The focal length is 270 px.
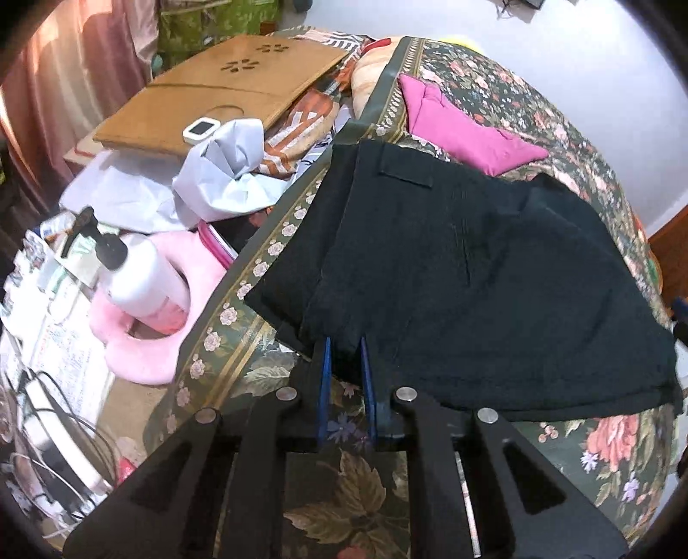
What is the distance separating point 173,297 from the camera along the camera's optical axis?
0.213 meters

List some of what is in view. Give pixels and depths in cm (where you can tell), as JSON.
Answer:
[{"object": "folded magenta garment", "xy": [465, 125], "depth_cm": 34.3}, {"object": "black pants", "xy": [473, 275], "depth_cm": 15.1}, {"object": "wooden lap tray", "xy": [224, 90], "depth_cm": 31.4}, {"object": "floral bedspread", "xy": [581, 452]}, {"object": "white pump bottle", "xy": [138, 275], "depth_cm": 16.6}, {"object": "pink cushion", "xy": [146, 344], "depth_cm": 21.4}]

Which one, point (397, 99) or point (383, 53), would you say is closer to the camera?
point (397, 99)

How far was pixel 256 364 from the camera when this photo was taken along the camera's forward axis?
0.414ft

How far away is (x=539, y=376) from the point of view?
0.364 feet

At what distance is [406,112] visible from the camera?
0.316 metres

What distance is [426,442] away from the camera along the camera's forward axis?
0.054 metres

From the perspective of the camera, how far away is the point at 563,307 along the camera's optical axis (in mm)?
130

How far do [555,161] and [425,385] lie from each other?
404 millimetres

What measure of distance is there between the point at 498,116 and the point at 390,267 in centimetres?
57.0

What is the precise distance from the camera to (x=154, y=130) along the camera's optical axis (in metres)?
0.258

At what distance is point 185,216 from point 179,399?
249 millimetres

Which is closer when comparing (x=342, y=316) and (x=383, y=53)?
(x=342, y=316)

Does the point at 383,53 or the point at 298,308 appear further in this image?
the point at 383,53

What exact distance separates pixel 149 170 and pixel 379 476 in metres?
0.468

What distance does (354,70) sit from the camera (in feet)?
1.391

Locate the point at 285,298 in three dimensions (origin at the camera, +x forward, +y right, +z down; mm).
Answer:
(139, -32, 12)

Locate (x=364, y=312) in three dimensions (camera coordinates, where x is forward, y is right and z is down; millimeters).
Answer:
(131, 10, 18)
